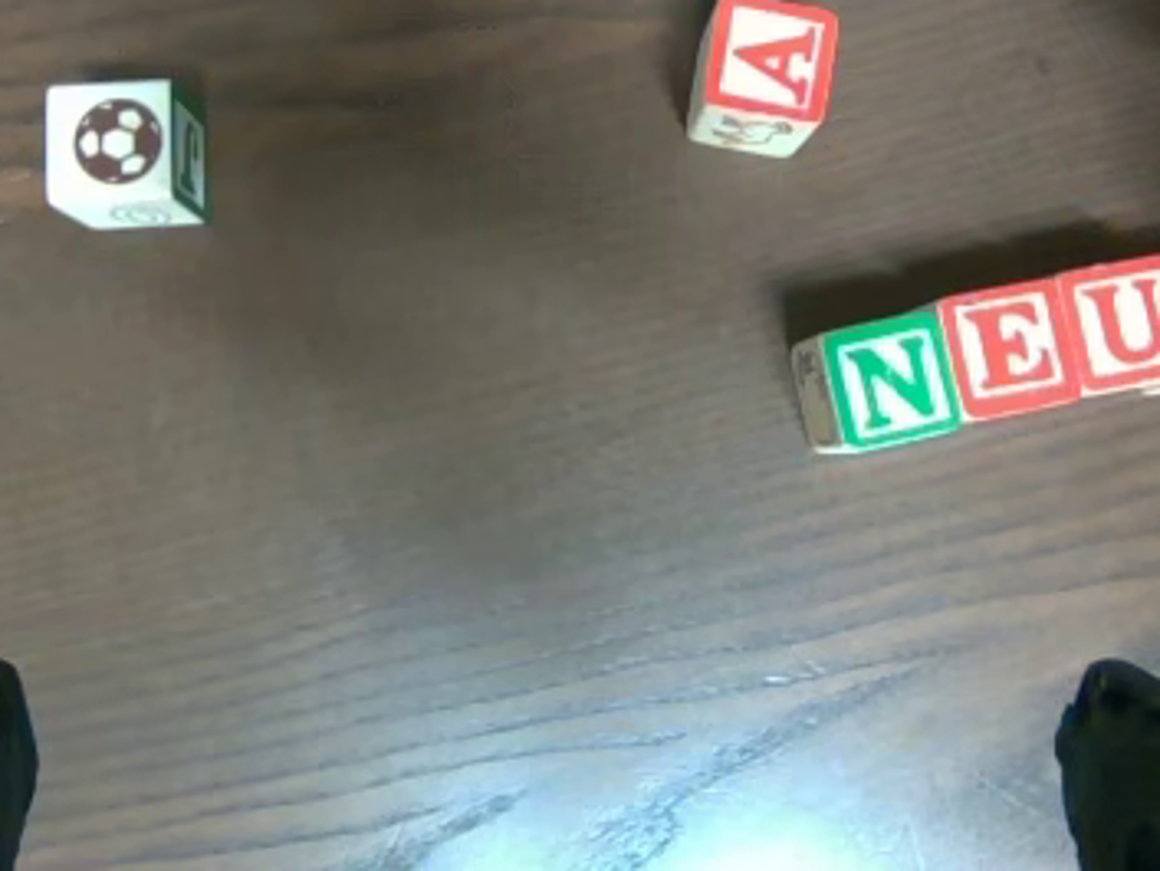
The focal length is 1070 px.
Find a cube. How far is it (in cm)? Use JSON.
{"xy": [123, 129], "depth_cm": 25.3}
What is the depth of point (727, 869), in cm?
26.7
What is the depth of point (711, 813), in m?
0.269
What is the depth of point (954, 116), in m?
0.291
